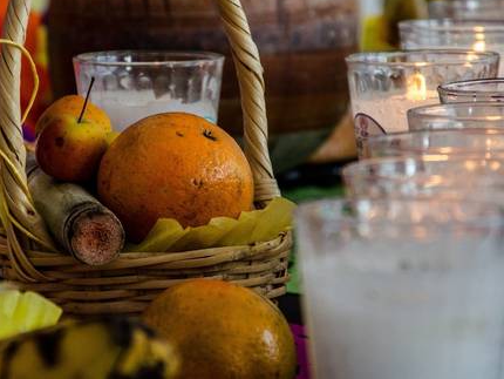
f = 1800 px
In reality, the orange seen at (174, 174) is 6.9 cm wide.
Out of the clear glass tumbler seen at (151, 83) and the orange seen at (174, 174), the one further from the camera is the clear glass tumbler.
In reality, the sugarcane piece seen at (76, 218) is 2.6 cm wide.
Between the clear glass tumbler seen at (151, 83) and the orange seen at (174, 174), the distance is 17.5 cm.
